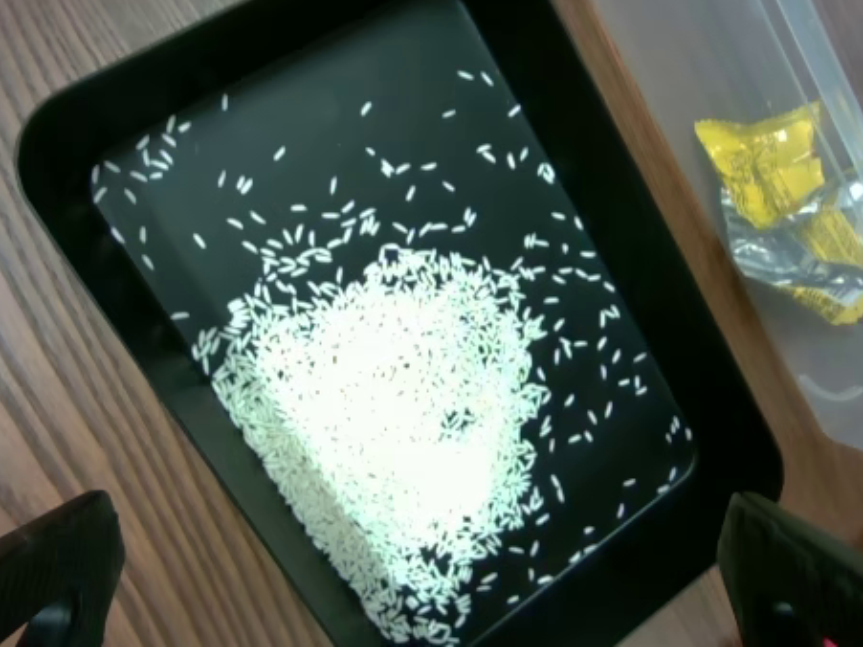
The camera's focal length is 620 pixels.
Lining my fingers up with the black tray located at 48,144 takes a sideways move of 119 millimeters left.
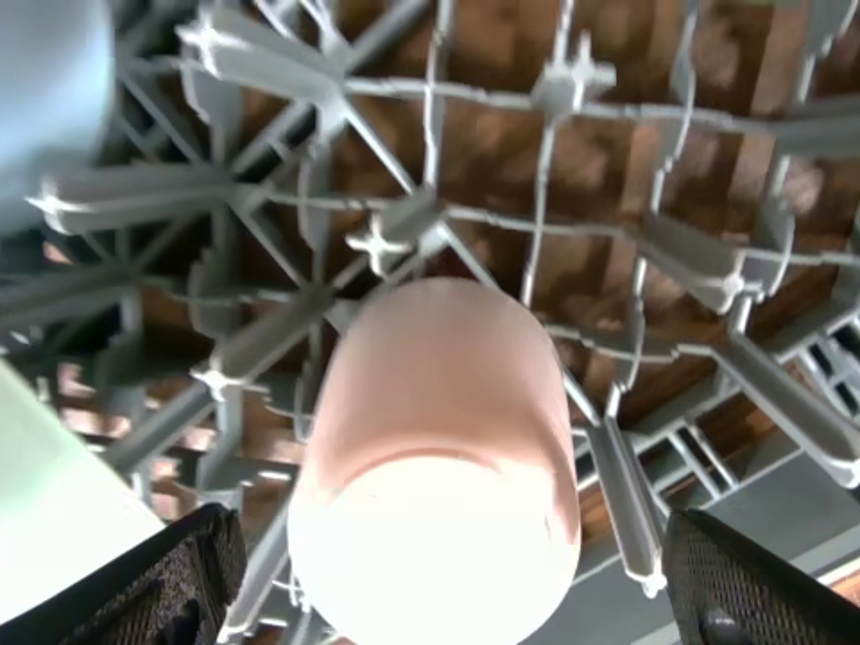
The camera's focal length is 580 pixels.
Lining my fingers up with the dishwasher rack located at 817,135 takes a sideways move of 100 millimeters right.
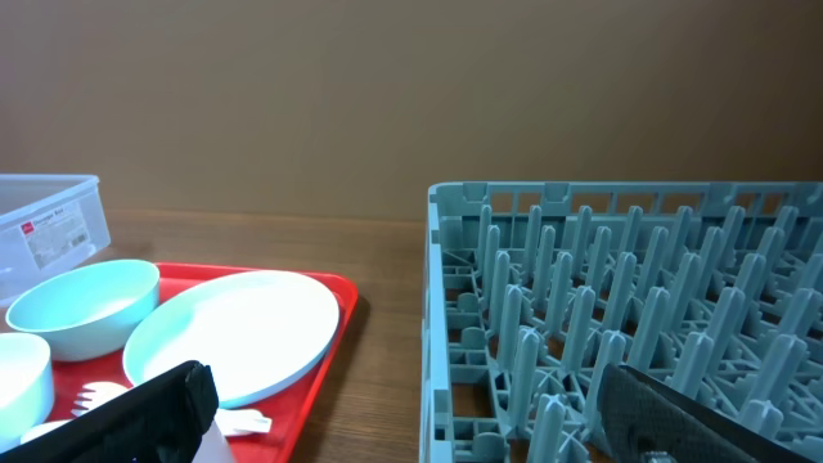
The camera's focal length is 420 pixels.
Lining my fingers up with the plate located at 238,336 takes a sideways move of 163 millimeters left.
